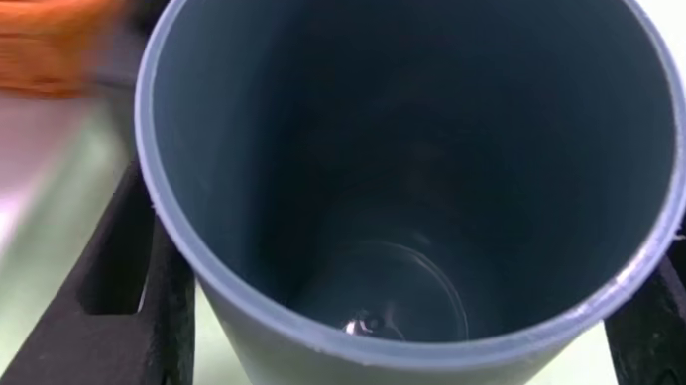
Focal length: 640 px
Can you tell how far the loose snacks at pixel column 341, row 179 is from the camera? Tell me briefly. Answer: I don't see any loose snacks in this image.
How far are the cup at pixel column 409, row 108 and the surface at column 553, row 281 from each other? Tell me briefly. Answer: It's about 4.5 cm.
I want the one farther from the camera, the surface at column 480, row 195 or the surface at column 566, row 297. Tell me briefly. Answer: The farther one is the surface at column 480, row 195.
